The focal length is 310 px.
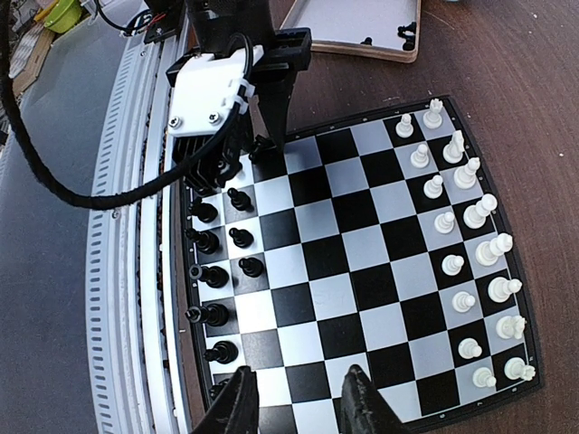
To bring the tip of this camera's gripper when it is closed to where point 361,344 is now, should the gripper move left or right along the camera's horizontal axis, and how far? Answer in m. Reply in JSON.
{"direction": "right", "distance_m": 0.049}

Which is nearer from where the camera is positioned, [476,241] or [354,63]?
[476,241]

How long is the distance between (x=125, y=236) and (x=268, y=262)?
0.17 m

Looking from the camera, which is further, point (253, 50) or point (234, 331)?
point (234, 331)

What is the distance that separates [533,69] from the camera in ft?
0.87

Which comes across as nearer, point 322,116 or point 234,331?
point 234,331

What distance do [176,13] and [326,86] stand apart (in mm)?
324

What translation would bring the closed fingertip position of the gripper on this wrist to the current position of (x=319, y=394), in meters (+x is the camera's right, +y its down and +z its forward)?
(0.018, 0.082, 0.114)

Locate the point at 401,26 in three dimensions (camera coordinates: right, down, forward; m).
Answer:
(0.130, -0.229, 0.311)

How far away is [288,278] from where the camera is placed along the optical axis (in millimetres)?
239

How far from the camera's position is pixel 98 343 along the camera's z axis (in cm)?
27.1

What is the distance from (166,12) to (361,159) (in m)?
0.44

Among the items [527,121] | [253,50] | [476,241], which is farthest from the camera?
[527,121]

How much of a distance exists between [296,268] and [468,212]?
5.68 inches

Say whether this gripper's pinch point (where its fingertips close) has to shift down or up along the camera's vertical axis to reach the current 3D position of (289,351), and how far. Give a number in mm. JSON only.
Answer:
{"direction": "down", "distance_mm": 50}

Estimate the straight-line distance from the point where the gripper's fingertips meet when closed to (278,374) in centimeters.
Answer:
14.4

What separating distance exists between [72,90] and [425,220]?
1.970ft

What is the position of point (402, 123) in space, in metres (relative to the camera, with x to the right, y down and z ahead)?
(0.092, -0.078, 0.244)

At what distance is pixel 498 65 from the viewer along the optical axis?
0.908 ft

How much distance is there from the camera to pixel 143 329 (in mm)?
269

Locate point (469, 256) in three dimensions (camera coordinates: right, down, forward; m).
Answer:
(0.138, 0.033, 0.213)

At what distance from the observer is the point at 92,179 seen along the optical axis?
0.34m

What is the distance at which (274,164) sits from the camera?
0.27 metres

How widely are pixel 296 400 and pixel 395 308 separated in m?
0.10

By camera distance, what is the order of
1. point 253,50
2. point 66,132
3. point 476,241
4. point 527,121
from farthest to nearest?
point 66,132 > point 527,121 > point 476,241 > point 253,50

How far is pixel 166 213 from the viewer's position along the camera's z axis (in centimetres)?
30.2

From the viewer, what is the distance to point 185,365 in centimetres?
25.0
